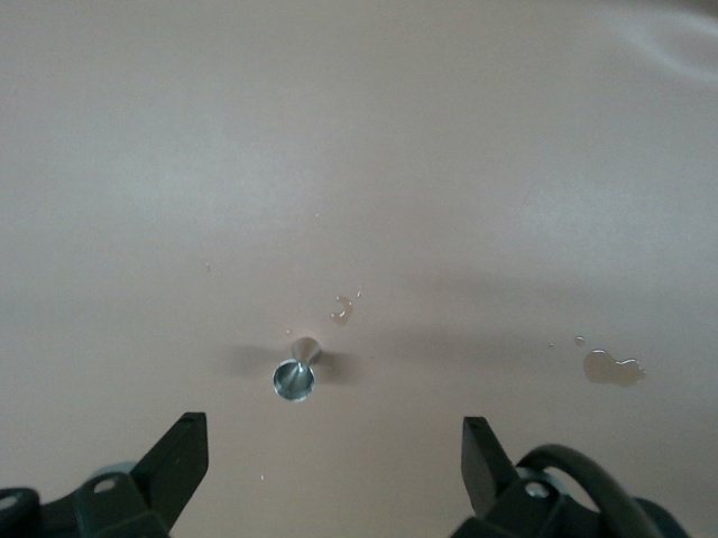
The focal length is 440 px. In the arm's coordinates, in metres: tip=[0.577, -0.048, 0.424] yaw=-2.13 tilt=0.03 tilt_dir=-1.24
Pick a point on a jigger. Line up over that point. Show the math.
Jigger: at (294, 374)
Going straight down, the gripper lands at: (349, 298)
Offset right in the picture ≈ -0.066 m
Offset up in the picture ≈ -0.077 m
Picture right, in the arm's axes = (cos(yaw), sin(yaw)) = (cos(-2.13), sin(-2.13)) = (-0.531, -0.848)
Picture up, in the arm's axes = (-sin(yaw), cos(yaw)) = (0.848, -0.531)
Move = offset right × picture right + offset up × picture up = -0.066 × (-0.531, -0.848) + (-0.077) × (0.848, -0.531) = (-0.030, 0.097) m
New position = tip + move = (0.577, -0.048) + (-0.030, 0.097) = (0.547, 0.049) m
Length of the move = √((-0.030)² + 0.097²) = 0.102 m
Already lined up (within 0.02 m)? 0.102 ≥ 0.02, so no
